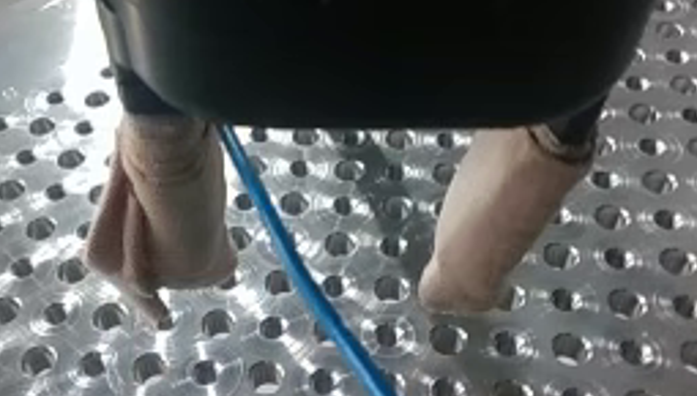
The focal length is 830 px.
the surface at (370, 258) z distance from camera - 0.220 meters
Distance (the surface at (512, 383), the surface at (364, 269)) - 0.048 meters
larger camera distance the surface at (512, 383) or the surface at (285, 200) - the surface at (285, 200)
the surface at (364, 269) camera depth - 0.217 meters
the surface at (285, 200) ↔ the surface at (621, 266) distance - 0.091 meters
